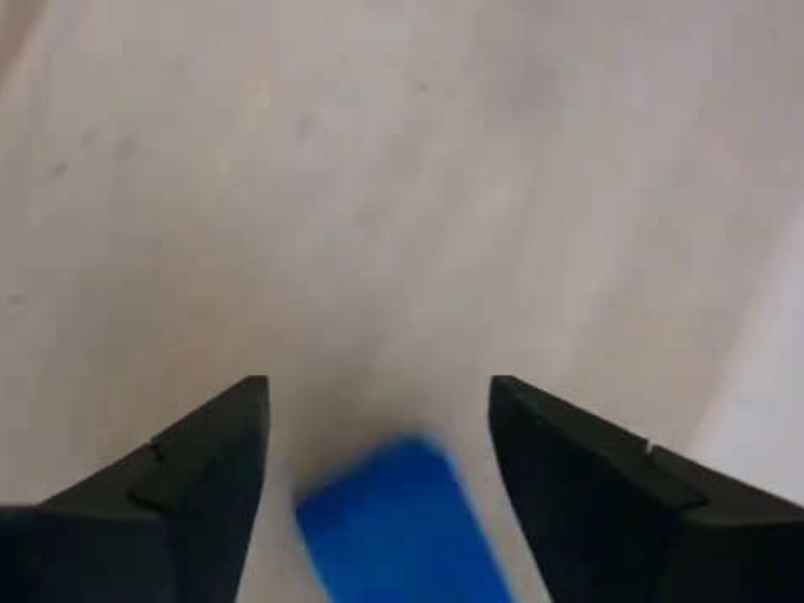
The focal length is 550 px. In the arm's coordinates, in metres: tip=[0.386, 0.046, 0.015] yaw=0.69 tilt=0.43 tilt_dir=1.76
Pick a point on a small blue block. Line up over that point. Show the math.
Small blue block: at (396, 543)
Going straight down, the gripper lands at: (355, 387)
Offset right in the picture ≈ 0.007 m
Offset up in the picture ≈ -0.033 m
Picture right, in the arm's axes = (cos(yaw), sin(yaw)) = (cos(0.69), sin(0.69)) = (0.771, 0.637)
Picture up, in the arm's axes = (-sin(yaw), cos(yaw)) = (-0.637, 0.771)
Move = offset right * picture right + offset up * picture up = 0.007 * (0.771, 0.637) + (-0.033) * (-0.637, 0.771) = (0.026, -0.021) m
Goal = tip + move = (0.386, 0.046) + (0.026, -0.021) = (0.412, 0.025) m
Distance to move = sqrt(0.026^2 + (-0.021)^2) = 0.033 m
Lined up already (within 0.02 m)? 0.033 >= 0.02, so no
